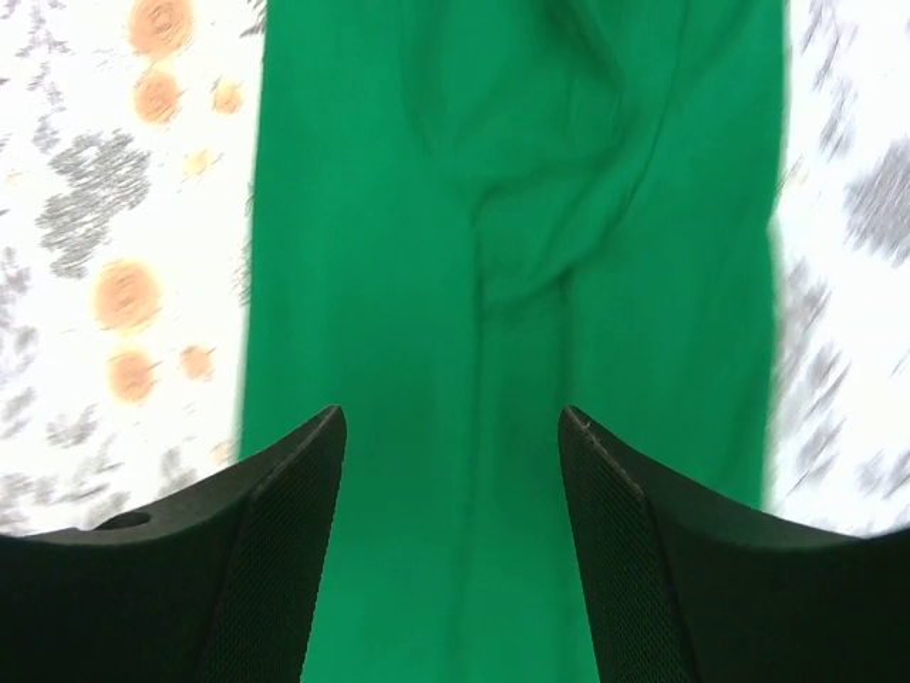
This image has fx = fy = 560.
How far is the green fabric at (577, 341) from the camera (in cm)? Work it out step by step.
Actual span ≈ 25.1 cm
Edges: (249, 341), (772, 341)
Apparent span = 772 - 249 = 523 px
Distance = focal length · actual span / apparent span = 560 · 25.1 / 523 = 26.9 cm
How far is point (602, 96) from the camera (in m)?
0.26
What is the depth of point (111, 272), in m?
0.29
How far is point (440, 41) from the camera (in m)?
0.27
